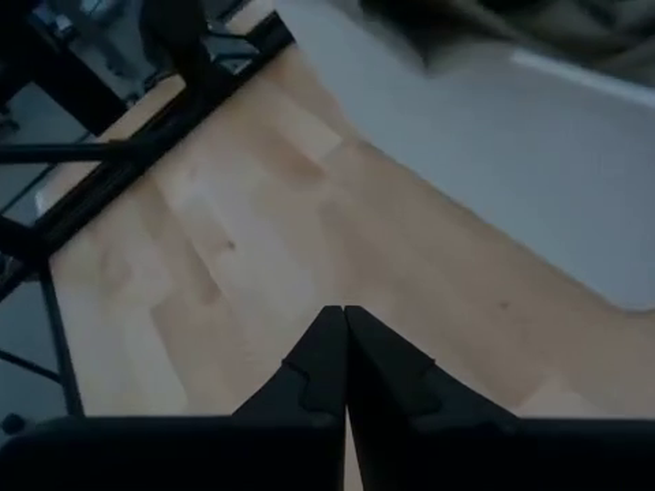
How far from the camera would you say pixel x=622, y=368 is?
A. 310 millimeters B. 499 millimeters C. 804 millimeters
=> A. 310 millimeters
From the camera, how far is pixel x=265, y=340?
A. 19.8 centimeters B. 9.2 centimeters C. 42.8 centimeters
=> C. 42.8 centimeters
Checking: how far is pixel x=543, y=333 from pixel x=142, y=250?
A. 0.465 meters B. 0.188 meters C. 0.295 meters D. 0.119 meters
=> A. 0.465 meters
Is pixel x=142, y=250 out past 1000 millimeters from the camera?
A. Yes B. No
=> B. No
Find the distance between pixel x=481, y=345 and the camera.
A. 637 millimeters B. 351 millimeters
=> B. 351 millimeters
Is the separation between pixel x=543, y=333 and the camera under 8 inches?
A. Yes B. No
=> B. No
